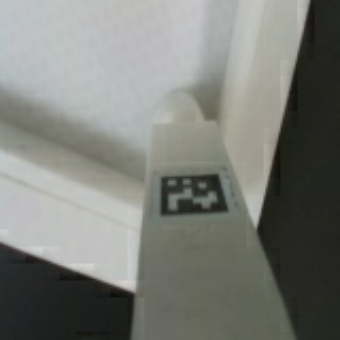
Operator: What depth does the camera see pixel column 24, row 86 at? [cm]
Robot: about 18.6 centimetres
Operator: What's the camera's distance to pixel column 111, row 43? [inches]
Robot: about 7.3 inches
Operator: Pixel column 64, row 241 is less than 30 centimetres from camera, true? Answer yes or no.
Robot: yes
